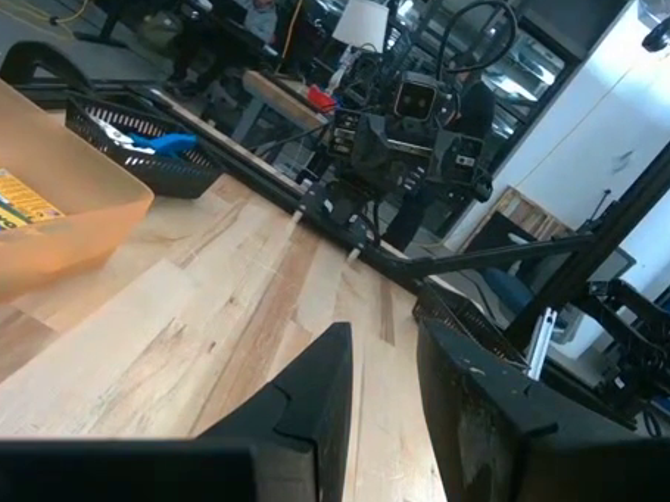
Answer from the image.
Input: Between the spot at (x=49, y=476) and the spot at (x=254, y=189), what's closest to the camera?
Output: Should be the spot at (x=49, y=476).
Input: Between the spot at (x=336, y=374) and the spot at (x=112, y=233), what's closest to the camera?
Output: Should be the spot at (x=336, y=374).
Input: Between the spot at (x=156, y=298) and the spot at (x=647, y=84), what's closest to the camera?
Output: Should be the spot at (x=156, y=298).
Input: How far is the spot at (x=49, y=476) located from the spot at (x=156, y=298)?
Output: ~0.376 metres
